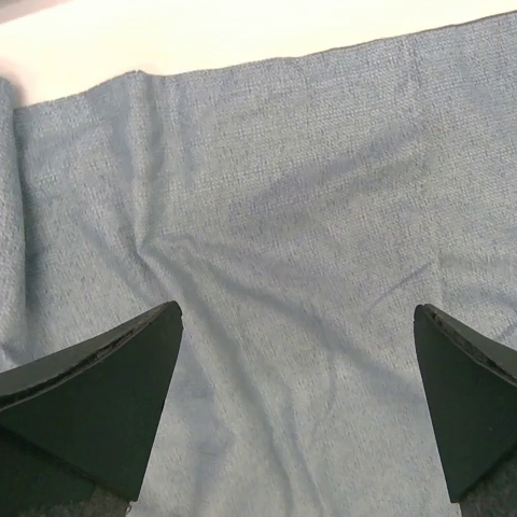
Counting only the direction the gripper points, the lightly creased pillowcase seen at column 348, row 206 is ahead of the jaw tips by 0.150 m.
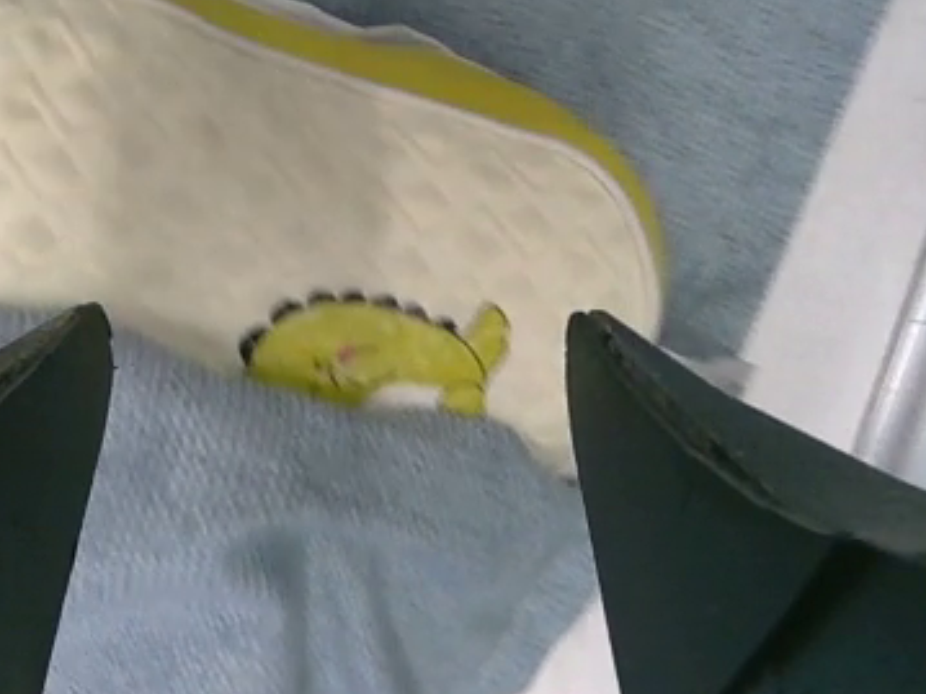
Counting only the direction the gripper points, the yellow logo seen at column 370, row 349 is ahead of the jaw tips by 0.039 m.
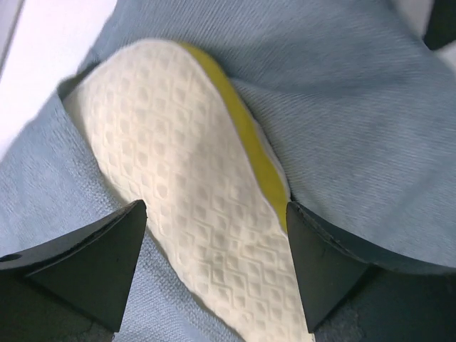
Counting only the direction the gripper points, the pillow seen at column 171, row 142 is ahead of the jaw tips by 0.062 m.
